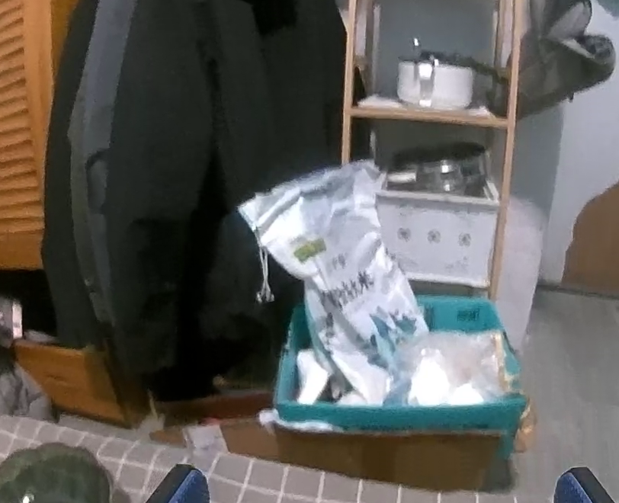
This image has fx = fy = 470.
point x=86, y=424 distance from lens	105 cm
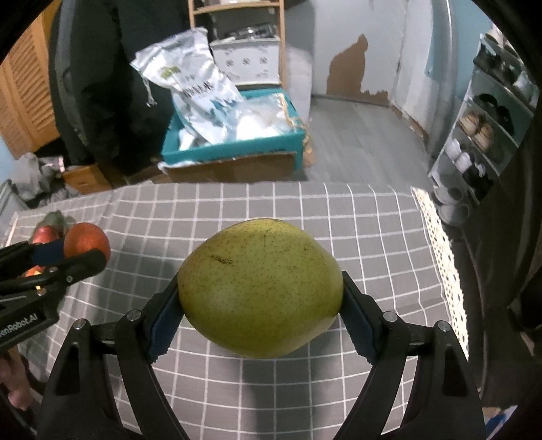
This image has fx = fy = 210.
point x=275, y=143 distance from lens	47 cm
